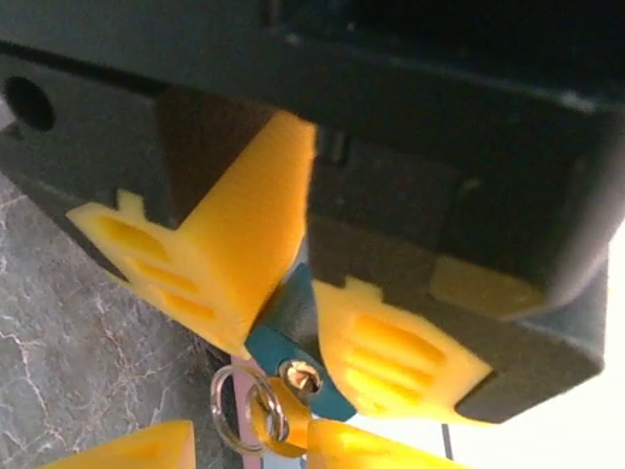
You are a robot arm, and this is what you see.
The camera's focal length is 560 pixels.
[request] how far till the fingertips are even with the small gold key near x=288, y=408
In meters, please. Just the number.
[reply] 0.012
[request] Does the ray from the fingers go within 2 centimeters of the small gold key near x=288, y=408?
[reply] yes
